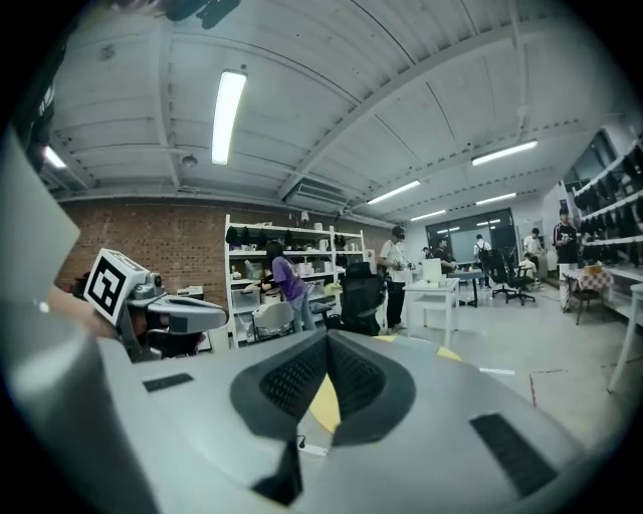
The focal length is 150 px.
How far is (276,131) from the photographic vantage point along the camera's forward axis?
65.43 inches

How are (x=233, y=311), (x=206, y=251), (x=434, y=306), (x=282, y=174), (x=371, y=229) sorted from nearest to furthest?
(x=434, y=306), (x=233, y=311), (x=206, y=251), (x=282, y=174), (x=371, y=229)

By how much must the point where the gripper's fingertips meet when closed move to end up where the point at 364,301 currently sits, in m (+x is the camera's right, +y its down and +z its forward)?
(0.398, 0.431, 1.433)

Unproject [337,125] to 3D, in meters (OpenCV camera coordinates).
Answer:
(0.130, -1.712, 1.633)

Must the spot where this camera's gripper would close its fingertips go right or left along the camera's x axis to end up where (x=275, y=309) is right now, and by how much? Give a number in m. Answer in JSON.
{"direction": "left", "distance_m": 0.550}

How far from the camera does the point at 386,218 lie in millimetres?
5513

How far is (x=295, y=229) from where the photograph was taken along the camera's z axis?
8.977 feet

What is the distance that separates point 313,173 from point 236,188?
5.573 feet

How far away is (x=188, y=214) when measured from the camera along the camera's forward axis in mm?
2161

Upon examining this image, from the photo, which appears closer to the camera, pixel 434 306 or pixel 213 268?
pixel 434 306

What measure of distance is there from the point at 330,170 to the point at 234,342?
3.396m

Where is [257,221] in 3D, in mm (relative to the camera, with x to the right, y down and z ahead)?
(-1455, -726, 2973)

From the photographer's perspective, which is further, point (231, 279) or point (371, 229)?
point (371, 229)

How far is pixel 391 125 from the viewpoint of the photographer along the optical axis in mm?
1652

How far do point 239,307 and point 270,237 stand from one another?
1.430 m

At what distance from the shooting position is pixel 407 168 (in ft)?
8.668

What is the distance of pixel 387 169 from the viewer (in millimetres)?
2722

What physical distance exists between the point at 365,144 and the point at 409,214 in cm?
407.6

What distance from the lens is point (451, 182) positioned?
2998 mm

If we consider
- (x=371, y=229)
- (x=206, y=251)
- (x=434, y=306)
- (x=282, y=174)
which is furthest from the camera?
(x=371, y=229)

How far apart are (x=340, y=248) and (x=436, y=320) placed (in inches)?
96.09

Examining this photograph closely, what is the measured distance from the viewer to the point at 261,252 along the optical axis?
234.2 centimetres

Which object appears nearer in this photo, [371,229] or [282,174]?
[282,174]

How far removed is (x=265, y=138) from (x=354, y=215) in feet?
10.060

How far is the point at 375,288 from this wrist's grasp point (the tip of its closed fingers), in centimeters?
149.7

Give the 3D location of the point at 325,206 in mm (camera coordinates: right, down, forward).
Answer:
(-51, -1196, 3543)

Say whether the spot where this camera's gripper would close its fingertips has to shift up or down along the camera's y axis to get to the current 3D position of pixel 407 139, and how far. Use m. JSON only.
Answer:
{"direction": "up", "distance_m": 1.891}
